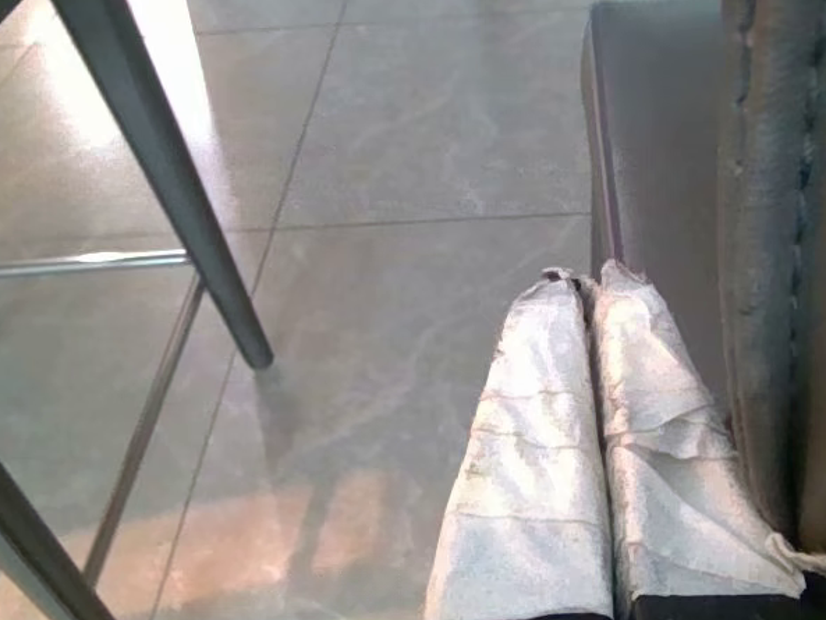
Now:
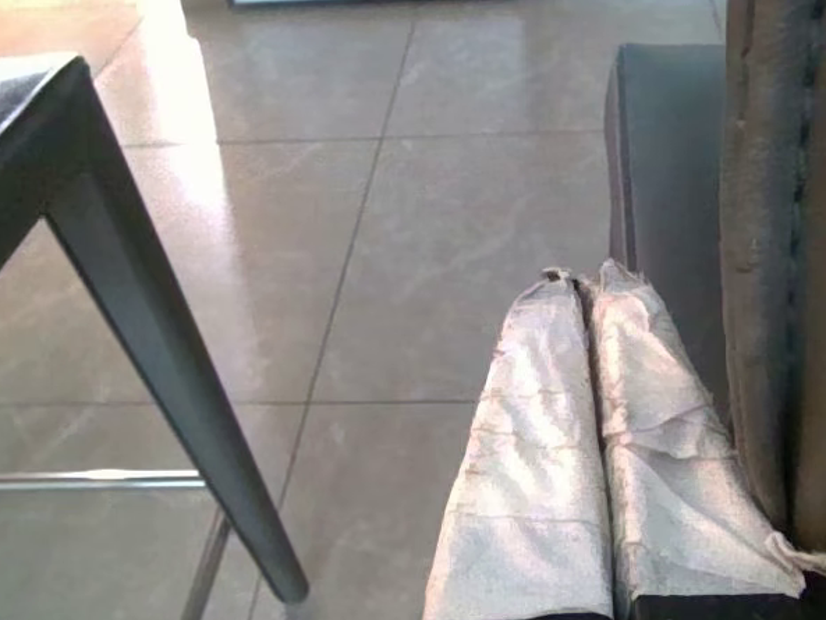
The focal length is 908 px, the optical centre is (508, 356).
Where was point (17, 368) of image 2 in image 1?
[28, 214]
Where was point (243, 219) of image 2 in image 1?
[216, 93]
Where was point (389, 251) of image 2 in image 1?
[343, 112]
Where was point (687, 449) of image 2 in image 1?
on the gripper
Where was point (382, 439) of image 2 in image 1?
[334, 252]
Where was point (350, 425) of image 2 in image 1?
[307, 243]
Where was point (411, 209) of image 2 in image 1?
[363, 78]
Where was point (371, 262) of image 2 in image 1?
[327, 121]
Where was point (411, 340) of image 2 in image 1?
[360, 178]
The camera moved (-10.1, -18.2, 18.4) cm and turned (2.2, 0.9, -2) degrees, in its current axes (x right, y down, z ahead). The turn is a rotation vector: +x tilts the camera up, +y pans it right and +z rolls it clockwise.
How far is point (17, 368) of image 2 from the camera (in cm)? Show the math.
Same point in image 1: (28, 214)
Lens distortion: small
Without the rotation = (28, 214) rotated by (-2.2, -0.9, 2) degrees = (17, 232)
Shift in y = 232 - 368 = -136 px
Pixels from centre = 232 - 356 = -124 px
Depth = (focal length * move down - pixels from centre * move ahead) / shift = (908 * (-18.2) - (-124) * 18.4) / (-136) = (-16525.6 - (-2281.6)) / (-136) = -14244 / (-136) = 104.7 cm
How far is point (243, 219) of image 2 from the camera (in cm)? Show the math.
Same point in image 1: (216, 93)
Lens distortion: small
Without the rotation = (216, 93) rotated by (-2.2, -0.9, 2) degrees = (212, 119)
Shift in y = 119 - 219 = -100 px
Pixels from centre = 119 - 356 = -237 px
Depth = (focal length * move down - pixels from centre * move ahead) / shift = (908 * (-18.2) - (-237) * 18.4) / (-100) = (-16525.6 - (-4360.8)) / (-100) = -12164.8 / (-100) = 121.6 cm
